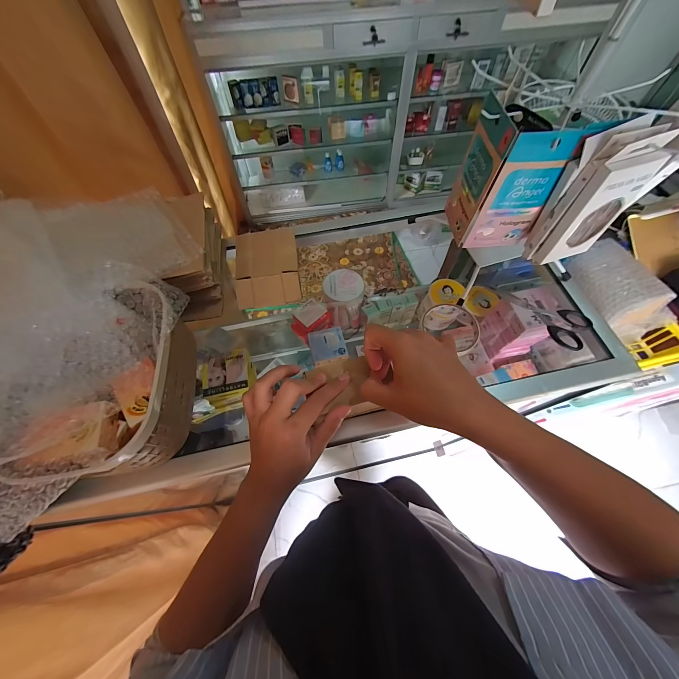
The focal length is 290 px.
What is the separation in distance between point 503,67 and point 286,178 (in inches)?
48.83

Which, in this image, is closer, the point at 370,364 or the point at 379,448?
the point at 370,364

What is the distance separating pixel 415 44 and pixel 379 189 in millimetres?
734

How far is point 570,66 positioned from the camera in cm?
140.9

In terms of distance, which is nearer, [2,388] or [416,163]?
[2,388]

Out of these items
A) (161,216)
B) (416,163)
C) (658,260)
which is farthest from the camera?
(416,163)

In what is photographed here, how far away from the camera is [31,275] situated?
30.2 centimetres

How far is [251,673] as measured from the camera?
17.4 cm

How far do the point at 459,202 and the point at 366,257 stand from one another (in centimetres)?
146.6

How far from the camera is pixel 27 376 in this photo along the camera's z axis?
0.963ft

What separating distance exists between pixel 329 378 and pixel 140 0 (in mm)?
1108

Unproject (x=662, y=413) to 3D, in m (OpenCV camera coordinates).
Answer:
(1.460, 0.335, 1.289)

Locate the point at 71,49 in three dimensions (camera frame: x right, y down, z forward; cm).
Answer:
(-44.4, -48.2, 47.4)

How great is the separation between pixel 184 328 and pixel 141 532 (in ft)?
2.27

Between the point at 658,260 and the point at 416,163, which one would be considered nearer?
the point at 658,260

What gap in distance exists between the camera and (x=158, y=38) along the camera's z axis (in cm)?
78.8

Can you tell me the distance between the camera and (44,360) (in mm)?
298

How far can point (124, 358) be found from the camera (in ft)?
1.09

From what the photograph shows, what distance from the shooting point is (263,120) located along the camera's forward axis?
4.860ft

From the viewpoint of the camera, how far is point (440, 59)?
4.408ft

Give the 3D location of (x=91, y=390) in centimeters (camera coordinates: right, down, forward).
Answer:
(-26.5, 5.5, 30.5)

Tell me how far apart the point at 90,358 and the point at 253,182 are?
199.4 centimetres

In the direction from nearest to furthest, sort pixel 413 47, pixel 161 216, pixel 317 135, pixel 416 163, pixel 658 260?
pixel 161 216, pixel 658 260, pixel 413 47, pixel 317 135, pixel 416 163
